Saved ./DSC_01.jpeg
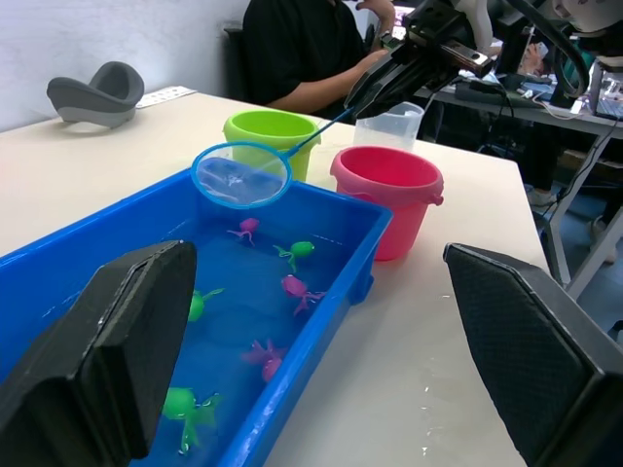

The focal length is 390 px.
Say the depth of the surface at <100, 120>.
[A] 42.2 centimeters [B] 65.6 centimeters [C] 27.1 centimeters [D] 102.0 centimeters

[B]

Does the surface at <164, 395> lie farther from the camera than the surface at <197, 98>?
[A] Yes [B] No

[B]

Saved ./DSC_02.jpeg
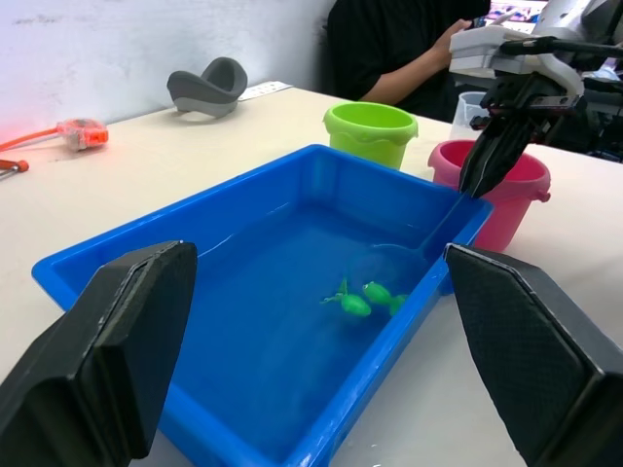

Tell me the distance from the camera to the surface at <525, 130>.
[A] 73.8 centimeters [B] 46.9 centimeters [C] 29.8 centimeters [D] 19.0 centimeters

[C]

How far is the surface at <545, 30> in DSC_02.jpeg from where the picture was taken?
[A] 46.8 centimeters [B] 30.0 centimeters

[B]

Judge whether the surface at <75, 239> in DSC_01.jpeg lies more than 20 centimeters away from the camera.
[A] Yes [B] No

[A]

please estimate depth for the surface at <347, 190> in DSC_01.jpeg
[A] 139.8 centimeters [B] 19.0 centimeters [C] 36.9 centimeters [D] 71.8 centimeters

[C]

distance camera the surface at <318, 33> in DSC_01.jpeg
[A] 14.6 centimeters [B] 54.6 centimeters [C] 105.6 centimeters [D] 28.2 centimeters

[C]

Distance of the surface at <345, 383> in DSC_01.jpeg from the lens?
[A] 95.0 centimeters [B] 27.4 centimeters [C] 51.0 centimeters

[B]

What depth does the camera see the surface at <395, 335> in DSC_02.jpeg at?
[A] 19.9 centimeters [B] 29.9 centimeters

[A]

